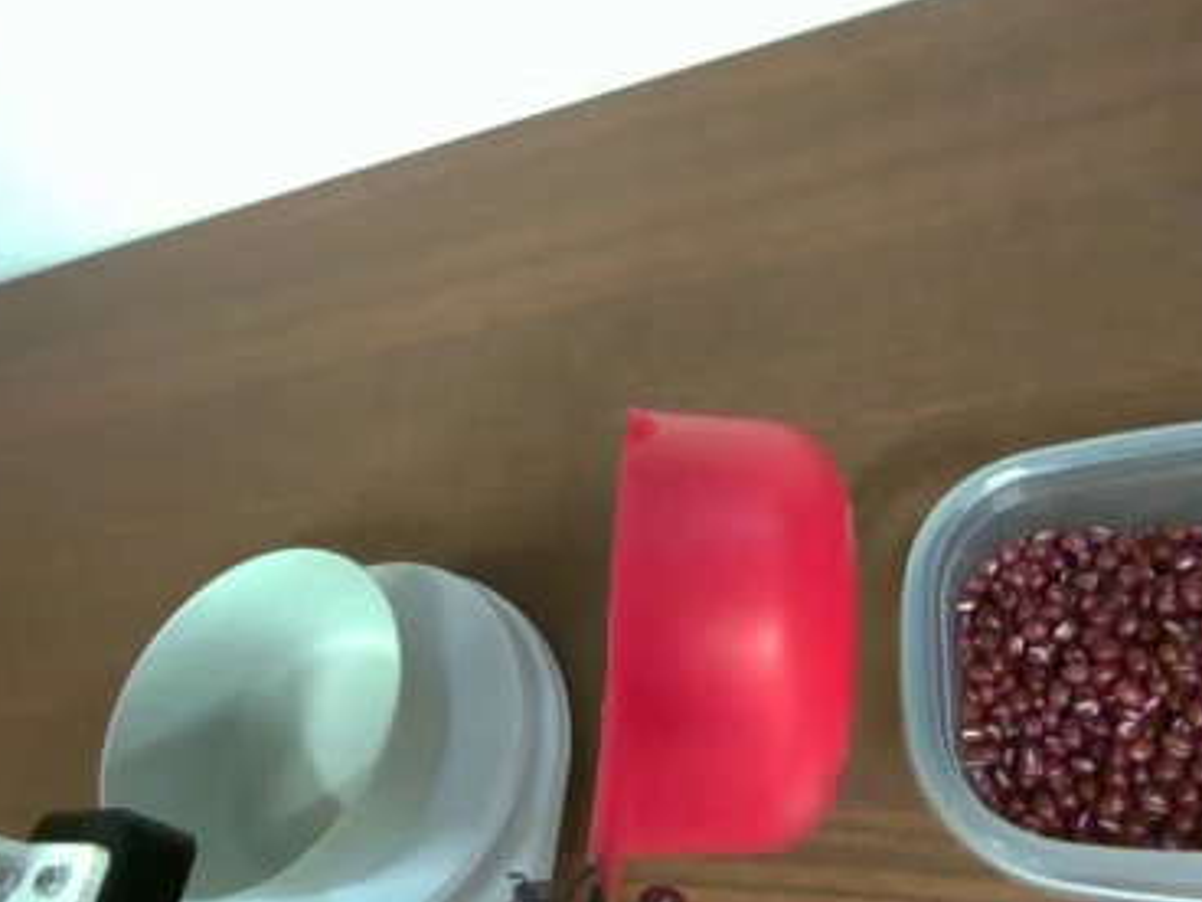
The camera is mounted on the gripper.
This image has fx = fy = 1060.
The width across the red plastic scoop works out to 0.9 inches.
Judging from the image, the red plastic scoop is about 1.7 inches long.
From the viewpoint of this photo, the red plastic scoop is 3.8 inches away.
